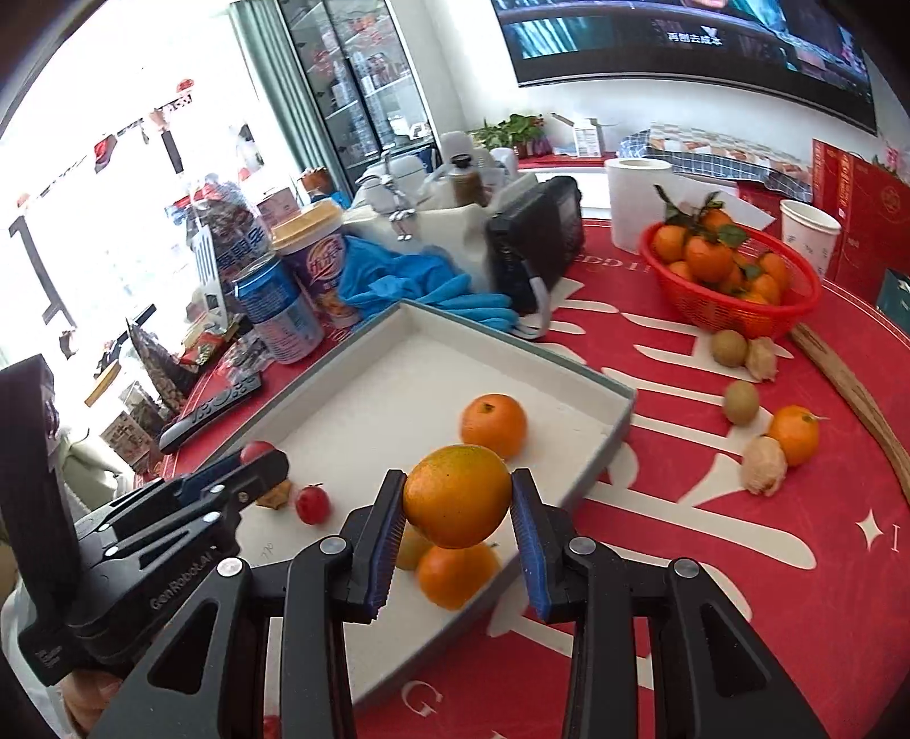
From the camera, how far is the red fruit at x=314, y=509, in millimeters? Approximately 183 millimeters.
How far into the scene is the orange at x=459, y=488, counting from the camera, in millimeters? Around 101 millimeters.
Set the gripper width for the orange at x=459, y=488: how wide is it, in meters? 0.032 meters or so.
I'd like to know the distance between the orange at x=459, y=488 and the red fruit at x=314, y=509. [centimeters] 12.4 centimeters or so.
